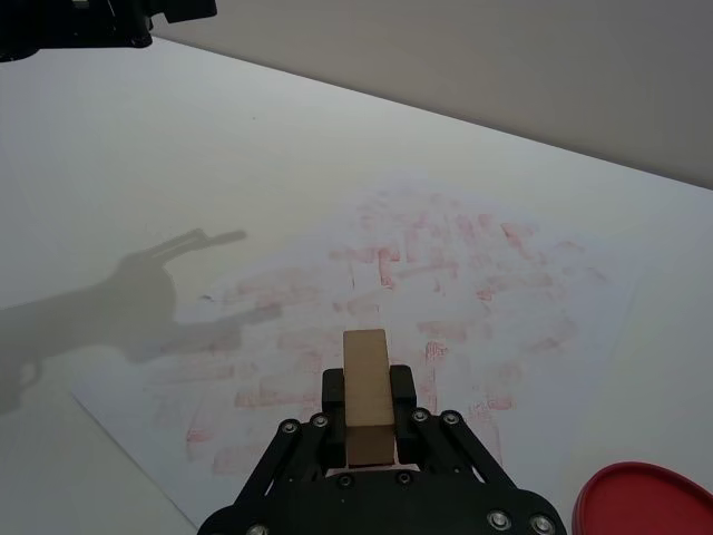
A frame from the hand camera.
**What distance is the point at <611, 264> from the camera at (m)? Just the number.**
0.296

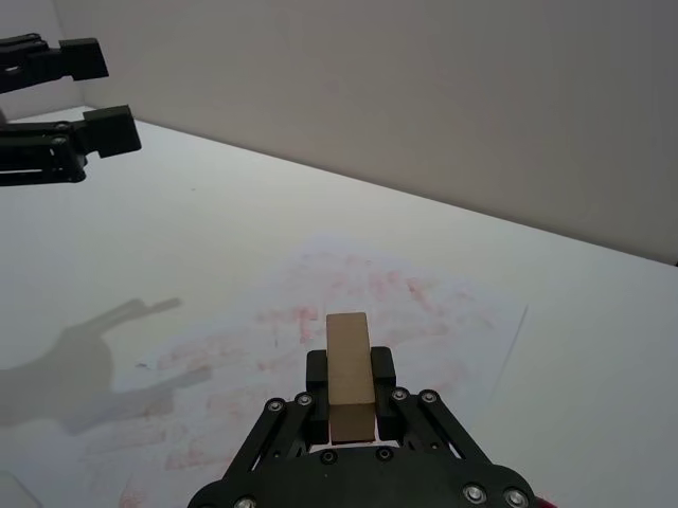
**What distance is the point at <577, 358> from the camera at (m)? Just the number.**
0.296

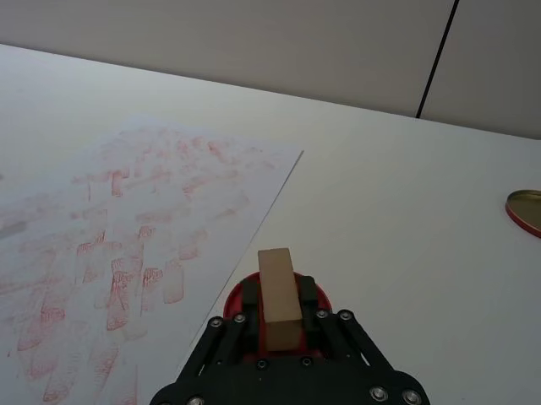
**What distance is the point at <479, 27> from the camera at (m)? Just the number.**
0.346

